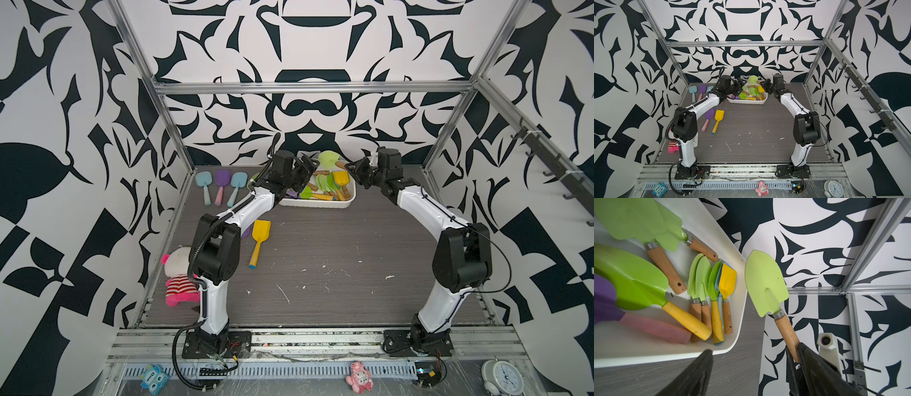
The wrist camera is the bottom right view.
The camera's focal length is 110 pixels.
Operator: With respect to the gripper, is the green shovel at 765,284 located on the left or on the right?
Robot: right
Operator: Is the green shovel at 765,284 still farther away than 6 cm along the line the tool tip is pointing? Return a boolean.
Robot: true
